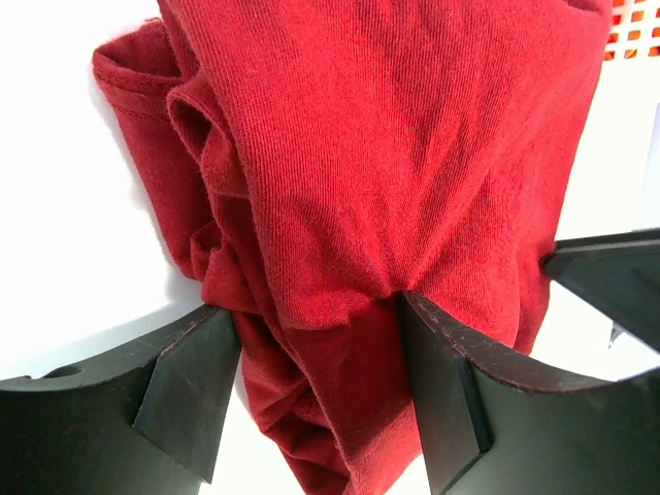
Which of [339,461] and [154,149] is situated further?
[339,461]

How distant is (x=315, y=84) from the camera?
3.87 inches

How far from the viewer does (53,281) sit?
109 mm

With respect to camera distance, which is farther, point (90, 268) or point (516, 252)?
point (516, 252)

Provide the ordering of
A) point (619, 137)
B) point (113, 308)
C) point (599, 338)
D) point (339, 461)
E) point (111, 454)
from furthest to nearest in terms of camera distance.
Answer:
point (599, 338) > point (619, 137) > point (339, 461) > point (113, 308) > point (111, 454)

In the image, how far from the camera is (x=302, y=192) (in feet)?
0.329

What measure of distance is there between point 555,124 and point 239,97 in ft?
0.437

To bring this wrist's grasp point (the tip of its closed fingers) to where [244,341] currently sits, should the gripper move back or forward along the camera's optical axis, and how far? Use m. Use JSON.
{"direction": "back", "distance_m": 0.020}

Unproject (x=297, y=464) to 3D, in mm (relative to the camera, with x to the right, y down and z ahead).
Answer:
(-14, 82, 156)

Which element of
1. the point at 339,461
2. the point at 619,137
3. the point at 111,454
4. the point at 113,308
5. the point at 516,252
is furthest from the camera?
the point at 619,137

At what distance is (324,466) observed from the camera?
0.152 m

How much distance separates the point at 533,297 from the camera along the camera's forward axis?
0.196m

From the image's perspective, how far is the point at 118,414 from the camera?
65 millimetres

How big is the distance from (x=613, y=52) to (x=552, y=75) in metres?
0.178

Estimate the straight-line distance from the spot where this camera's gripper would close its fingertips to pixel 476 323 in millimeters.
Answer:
62

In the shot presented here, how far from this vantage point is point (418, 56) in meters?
0.110

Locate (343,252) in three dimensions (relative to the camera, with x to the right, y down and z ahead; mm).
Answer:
(3, 0, 110)

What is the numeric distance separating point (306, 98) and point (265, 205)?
0.091ft

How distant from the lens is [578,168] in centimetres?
33.4

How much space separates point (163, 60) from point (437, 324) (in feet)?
0.329

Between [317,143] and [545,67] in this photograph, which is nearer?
[317,143]

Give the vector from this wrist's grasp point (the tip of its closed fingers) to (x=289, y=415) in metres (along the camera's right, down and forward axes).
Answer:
(-0.010, 0.044, 0.001)

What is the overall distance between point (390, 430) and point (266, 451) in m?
0.075

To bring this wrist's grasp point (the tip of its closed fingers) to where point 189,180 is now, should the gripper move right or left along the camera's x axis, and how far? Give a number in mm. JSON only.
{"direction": "left", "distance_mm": 36}

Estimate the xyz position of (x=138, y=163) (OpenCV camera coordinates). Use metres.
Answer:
(-0.055, -0.025, 0.113)

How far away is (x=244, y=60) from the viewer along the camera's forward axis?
0.091 m

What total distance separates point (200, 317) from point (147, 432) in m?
0.040
